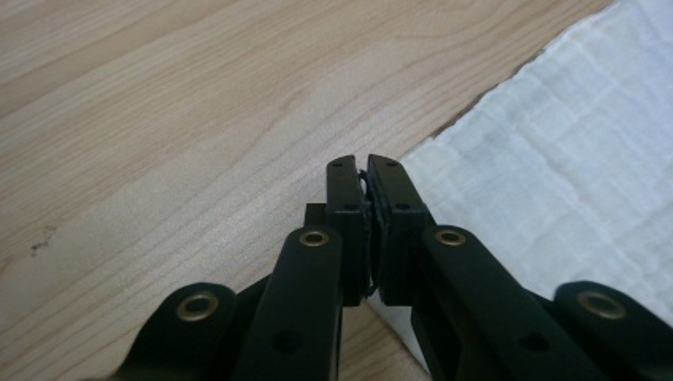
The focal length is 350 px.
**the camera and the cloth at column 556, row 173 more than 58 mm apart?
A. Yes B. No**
A

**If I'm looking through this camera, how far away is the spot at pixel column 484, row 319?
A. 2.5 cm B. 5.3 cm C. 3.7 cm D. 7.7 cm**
B

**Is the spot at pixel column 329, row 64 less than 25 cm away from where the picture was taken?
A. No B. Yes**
B

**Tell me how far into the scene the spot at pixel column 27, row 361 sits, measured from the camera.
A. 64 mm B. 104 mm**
B

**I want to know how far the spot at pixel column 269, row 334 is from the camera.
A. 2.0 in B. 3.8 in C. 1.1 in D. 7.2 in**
A

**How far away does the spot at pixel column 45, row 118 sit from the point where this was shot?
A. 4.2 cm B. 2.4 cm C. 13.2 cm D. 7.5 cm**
C

